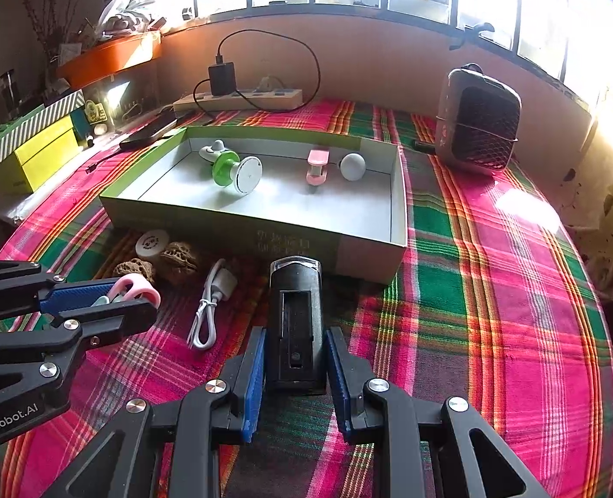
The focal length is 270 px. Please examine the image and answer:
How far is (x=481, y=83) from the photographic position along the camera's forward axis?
0.213 metres

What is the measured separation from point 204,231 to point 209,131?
16.5 cm

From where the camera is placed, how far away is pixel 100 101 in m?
0.391

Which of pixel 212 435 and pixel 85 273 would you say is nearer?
pixel 212 435

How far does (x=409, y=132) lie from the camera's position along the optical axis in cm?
37.8

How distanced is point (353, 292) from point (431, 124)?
0.433 metres

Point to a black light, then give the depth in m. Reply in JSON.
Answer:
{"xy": [295, 324], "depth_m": 0.109}

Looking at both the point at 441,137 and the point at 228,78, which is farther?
the point at 228,78

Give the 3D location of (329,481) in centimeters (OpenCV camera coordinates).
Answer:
(1.2, 10.3, 8.5)

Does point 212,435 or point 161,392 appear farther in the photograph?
point 161,392

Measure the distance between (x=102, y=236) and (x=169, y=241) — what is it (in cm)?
9.8

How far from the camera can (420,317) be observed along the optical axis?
5.82 inches

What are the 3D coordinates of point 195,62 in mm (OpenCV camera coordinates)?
(-254, -453, 478)

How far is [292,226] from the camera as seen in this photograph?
0.147 metres

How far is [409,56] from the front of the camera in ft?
1.273

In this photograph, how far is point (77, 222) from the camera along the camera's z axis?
0.209 meters

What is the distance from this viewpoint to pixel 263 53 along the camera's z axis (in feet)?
1.484
